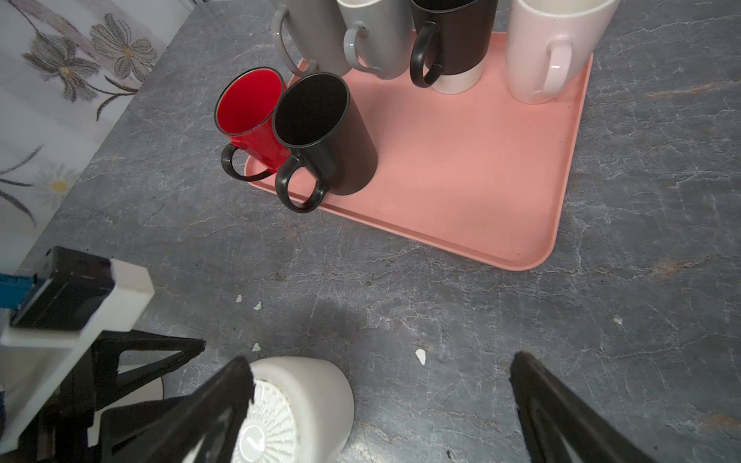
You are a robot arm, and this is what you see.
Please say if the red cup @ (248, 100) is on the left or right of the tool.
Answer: My answer: left.
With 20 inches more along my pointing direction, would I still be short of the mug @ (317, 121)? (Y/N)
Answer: N
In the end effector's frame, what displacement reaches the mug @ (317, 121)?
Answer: The TCP reaches the mug @ (317, 121) after a tool-frame translation of 0.066 metres to the left, 0.051 metres up and 0.248 metres forward.
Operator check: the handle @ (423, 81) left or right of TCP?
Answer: It's right for the handle @ (423, 81).
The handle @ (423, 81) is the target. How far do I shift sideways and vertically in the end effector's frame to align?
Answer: The in-plane displacement from the gripper axis to the handle @ (423, 81) amounts to 0.047 metres to the right and 0.088 metres up.
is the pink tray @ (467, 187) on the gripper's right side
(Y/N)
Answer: Y
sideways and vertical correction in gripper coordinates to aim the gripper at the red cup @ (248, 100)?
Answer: The gripper should go 0.160 metres to the left and 0.069 metres up.
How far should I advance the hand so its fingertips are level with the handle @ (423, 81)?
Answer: Around 0.238 metres to go.
